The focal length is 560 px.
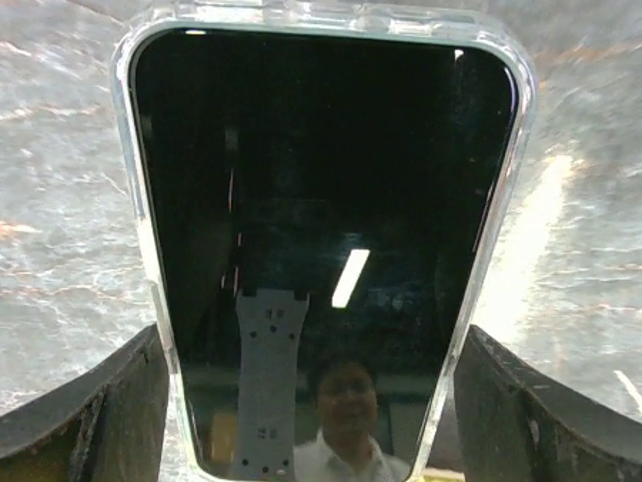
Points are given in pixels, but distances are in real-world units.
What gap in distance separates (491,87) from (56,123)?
20.1 centimetres

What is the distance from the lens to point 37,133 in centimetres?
24.0

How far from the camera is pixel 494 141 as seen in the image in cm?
10.0

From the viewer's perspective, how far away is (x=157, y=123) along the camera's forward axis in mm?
105

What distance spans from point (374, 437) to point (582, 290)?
0.132m

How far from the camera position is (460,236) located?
0.372ft

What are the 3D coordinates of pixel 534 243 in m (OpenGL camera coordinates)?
(0.089, -0.001, -0.231)

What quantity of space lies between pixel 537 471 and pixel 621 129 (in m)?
0.164

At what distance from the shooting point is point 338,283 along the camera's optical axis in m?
0.125

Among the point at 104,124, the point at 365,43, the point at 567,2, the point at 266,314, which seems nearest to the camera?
the point at 365,43

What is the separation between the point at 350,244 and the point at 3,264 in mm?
218

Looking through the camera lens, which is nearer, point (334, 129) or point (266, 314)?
point (334, 129)

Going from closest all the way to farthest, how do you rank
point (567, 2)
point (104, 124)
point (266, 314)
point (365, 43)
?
point (365, 43)
point (266, 314)
point (567, 2)
point (104, 124)

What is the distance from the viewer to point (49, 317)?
27.7 centimetres

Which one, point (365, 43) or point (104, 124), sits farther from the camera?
point (104, 124)

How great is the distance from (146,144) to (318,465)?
0.105 m

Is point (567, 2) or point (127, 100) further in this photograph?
point (567, 2)

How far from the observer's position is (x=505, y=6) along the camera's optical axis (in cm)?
20.0

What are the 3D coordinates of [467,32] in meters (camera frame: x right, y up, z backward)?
(0.024, 0.034, -0.092)

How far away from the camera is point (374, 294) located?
126 mm

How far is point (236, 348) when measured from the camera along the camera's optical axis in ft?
0.452

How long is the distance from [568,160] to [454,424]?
13.7cm

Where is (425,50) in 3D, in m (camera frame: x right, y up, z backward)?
(0.017, 0.031, -0.093)
